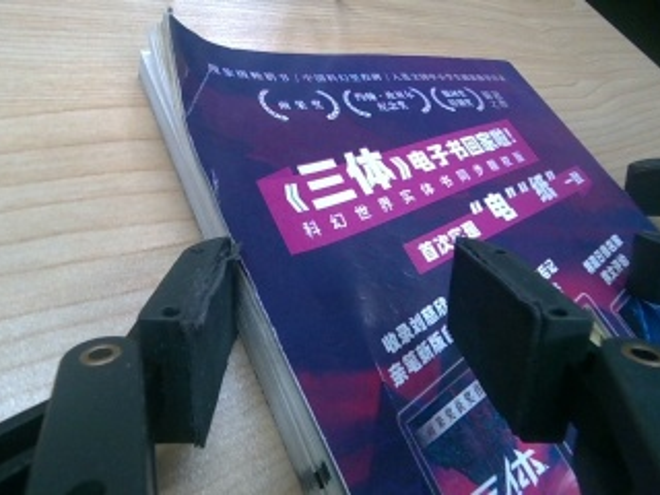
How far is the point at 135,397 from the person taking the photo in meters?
0.054

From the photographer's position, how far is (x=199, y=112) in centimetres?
12.6

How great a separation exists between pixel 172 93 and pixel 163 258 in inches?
1.93

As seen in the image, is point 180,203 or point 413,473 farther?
point 180,203

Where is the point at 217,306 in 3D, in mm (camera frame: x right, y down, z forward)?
(-20, 10, 77)

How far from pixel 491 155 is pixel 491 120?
2.5 centimetres

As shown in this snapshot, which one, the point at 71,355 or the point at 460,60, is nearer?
the point at 71,355

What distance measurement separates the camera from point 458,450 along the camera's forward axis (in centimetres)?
10.4

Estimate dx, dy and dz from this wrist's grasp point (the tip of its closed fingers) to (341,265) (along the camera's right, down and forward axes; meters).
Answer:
(0.002, -0.003, 0.005)

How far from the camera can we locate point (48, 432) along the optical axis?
49 mm

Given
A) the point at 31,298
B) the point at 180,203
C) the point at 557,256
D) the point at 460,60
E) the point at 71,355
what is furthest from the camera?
the point at 460,60

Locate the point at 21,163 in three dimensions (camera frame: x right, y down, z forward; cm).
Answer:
(-8.0, -2.2, 11.0)

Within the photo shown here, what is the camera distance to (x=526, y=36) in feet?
0.952

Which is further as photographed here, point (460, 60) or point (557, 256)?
point (460, 60)

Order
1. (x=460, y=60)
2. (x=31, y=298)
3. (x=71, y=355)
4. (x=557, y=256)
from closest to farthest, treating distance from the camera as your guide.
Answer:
(x=71, y=355) → (x=31, y=298) → (x=557, y=256) → (x=460, y=60)

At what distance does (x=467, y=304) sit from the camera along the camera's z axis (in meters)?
0.092

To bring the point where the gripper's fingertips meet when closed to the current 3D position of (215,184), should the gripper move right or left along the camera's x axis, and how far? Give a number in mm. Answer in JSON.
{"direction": "left", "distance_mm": 31}

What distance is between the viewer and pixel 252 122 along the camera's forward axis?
0.441 ft

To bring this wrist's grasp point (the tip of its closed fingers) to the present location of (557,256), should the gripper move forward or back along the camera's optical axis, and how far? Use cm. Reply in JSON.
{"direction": "forward", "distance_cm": 4.6}

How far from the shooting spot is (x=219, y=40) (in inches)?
6.67

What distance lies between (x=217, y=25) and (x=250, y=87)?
1.99 inches

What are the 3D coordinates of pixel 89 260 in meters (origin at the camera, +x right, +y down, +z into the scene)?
(-0.058, 0.003, 0.104)

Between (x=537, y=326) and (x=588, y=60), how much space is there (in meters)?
0.307

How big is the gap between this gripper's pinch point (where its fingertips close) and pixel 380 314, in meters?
0.015

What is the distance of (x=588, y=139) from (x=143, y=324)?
251 millimetres

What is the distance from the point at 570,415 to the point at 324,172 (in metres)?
0.089

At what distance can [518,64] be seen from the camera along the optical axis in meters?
0.261
